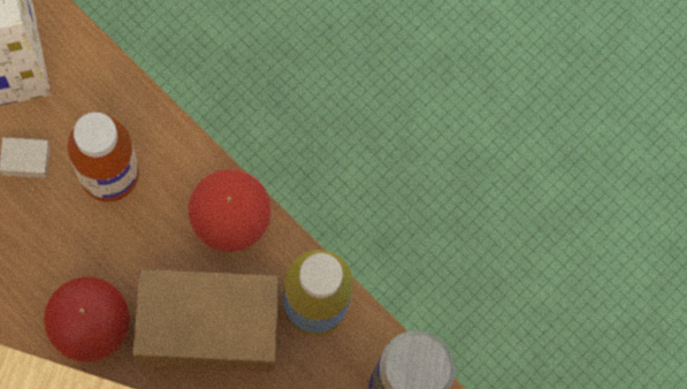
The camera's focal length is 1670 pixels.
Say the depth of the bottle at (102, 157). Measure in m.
1.22 m
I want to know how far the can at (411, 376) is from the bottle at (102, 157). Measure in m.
0.28 m
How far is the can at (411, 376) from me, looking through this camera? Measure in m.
1.16 m
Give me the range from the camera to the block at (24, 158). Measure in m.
1.30 m
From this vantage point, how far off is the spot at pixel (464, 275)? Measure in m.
2.05 m
